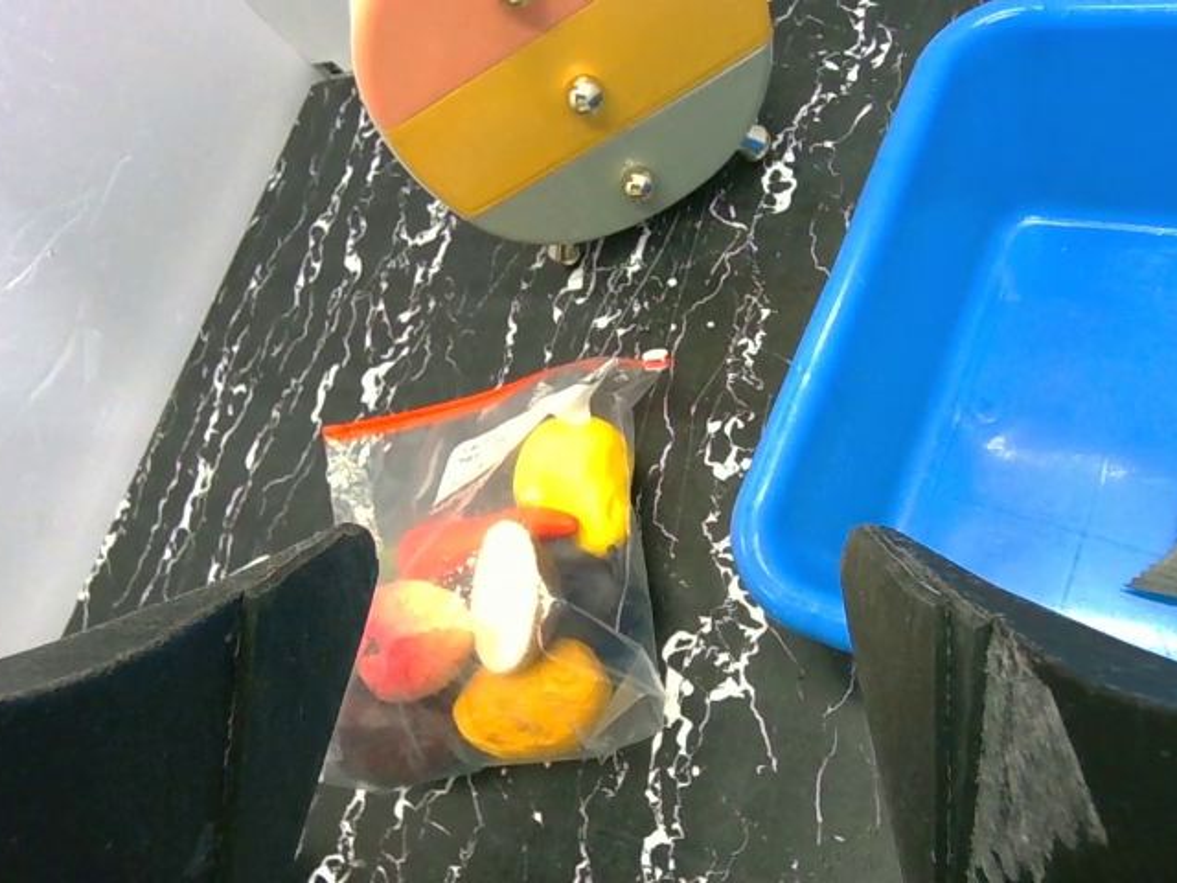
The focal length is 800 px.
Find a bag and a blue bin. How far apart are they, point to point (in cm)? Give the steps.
Bag: at (504, 676), depth ≈ 39.4 cm
Blue bin: at (1128, 280), depth ≈ 41.5 cm
Gap in the image plane ≈ 38.0 cm
Depth gap = 41.5 − 39.4 = 2.1 cm
Straight-line distance = √(gap in the image plane² + depth gap²) = √(38.0² + 2.1²) = 38.1 cm
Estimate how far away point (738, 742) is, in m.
0.415
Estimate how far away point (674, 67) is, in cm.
45.5
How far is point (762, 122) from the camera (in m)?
0.567
